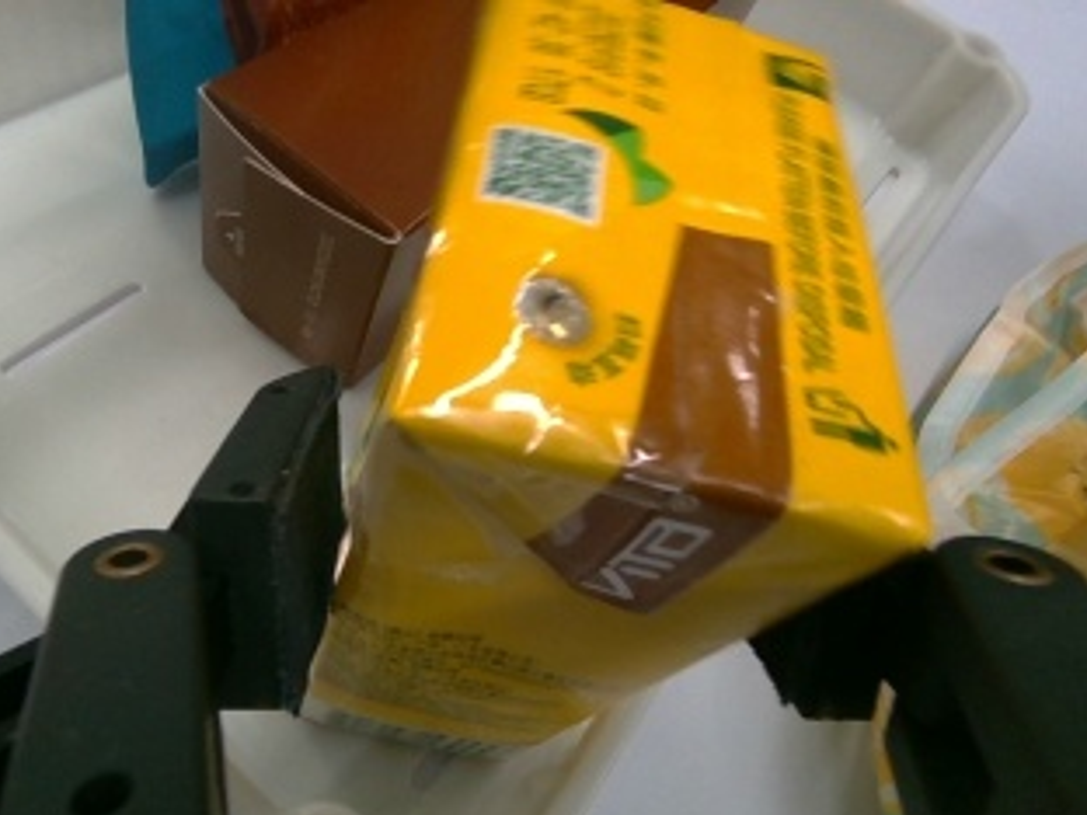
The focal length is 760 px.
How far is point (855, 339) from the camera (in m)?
0.061
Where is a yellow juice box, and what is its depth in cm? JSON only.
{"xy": [635, 478], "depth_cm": 5.2}
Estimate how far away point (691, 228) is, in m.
0.064
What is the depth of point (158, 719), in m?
0.051
